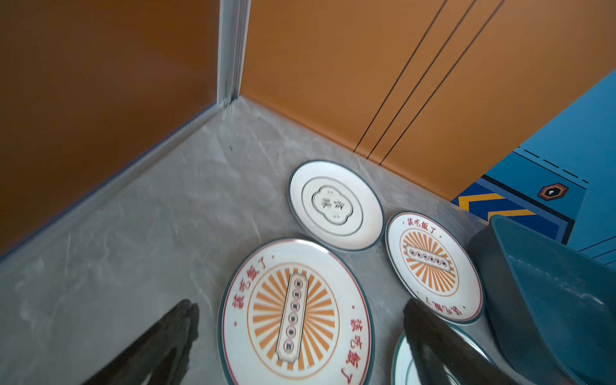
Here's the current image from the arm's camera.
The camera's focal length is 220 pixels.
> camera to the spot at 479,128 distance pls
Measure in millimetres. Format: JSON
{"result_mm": 436}
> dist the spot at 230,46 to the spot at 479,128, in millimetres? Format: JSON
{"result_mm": 534}
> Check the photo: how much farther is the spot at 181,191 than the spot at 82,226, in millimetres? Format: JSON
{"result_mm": 65}
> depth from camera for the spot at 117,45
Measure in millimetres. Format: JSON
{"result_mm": 240}
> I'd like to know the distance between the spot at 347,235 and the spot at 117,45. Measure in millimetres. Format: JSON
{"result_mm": 375}
